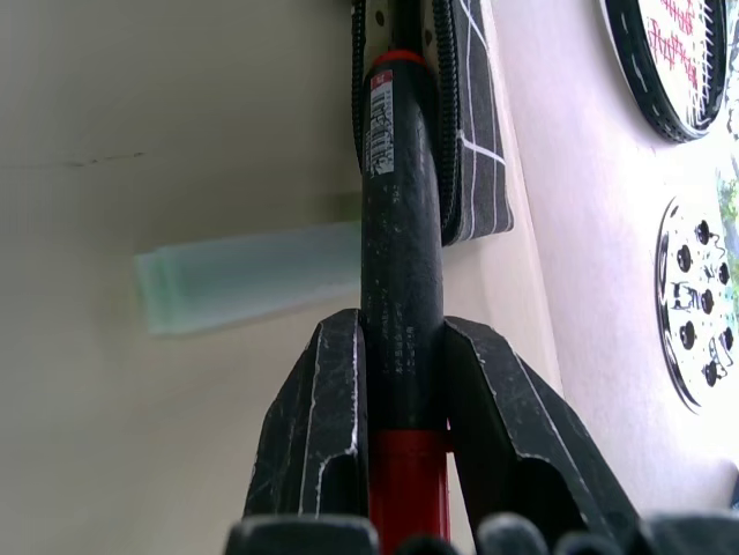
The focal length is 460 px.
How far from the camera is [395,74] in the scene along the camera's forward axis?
10.7cm

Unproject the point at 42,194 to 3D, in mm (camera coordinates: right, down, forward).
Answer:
(-77, -20, 107)

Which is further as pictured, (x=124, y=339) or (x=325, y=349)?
(x=124, y=339)

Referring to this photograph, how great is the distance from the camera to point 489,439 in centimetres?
6.4

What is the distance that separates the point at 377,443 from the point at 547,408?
0.031 meters

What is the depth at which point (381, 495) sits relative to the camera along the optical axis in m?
0.079

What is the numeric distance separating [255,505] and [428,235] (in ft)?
0.200

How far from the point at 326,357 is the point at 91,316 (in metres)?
0.069

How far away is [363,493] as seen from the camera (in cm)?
6.1

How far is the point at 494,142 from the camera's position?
13.8 centimetres

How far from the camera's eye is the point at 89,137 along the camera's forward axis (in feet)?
0.378

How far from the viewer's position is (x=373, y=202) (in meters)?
0.099

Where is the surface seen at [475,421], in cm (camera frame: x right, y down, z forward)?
(1.7, 2.2, 6.9)

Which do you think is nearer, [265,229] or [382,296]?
[382,296]

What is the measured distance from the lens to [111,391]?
0.108 meters

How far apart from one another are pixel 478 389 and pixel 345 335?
2.5 centimetres

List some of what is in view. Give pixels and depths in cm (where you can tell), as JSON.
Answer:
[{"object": "slim black-barrelled red marker", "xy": [397, 220], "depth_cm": 9.5}, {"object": "chunky pale blue-green highlighter", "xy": [248, 274]}]
